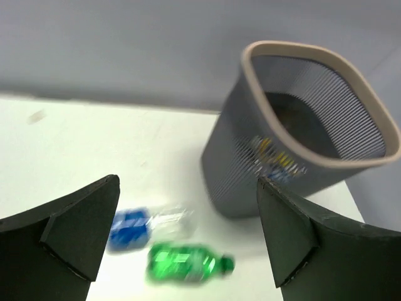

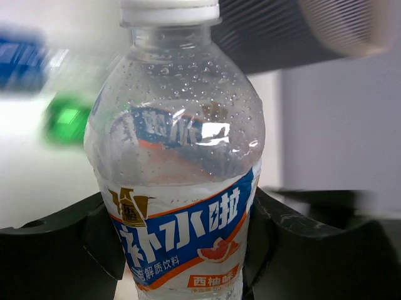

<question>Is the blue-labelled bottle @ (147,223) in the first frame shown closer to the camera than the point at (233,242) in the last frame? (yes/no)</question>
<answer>No.</answer>
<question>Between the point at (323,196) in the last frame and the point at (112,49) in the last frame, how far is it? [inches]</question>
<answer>14.3 inches.</answer>
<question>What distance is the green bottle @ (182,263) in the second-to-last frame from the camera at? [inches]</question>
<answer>16.8 inches.</answer>
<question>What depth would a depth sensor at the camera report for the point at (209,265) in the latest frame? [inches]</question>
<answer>3.5 inches.</answer>
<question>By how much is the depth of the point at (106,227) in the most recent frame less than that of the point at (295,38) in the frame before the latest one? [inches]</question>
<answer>18.7 inches.</answer>
